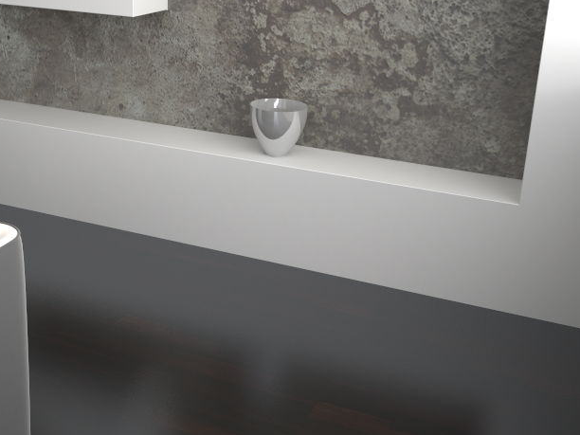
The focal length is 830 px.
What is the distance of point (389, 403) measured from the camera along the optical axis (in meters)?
2.37

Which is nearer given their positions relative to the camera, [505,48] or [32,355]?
[32,355]

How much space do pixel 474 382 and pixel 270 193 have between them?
101 centimetres

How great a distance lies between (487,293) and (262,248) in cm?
82

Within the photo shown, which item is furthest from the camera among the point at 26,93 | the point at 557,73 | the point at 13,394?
the point at 26,93

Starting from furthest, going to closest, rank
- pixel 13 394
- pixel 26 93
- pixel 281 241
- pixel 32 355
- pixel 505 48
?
1. pixel 26 93
2. pixel 281 241
3. pixel 505 48
4. pixel 32 355
5. pixel 13 394

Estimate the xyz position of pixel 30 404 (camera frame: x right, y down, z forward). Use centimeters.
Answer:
(-69, 50, 222)

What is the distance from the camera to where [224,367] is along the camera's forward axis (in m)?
2.47

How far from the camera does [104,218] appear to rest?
3389 mm

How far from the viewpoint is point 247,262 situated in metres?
3.17

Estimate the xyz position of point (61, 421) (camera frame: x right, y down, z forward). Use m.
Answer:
(-0.59, 0.53, 2.16)

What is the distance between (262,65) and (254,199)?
539 mm

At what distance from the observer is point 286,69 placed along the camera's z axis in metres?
3.22

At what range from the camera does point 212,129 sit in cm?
341

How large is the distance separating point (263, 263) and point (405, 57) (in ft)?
3.03

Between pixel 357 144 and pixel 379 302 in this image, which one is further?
pixel 357 144

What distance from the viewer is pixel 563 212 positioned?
2.77m

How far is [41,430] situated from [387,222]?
55.0 inches

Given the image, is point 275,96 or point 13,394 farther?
point 275,96

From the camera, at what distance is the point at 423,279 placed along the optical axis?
300cm

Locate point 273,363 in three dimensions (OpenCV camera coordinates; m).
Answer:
(-0.05, 0.43, 2.51)

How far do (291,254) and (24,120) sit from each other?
1.27 meters

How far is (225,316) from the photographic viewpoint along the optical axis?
9.06 feet
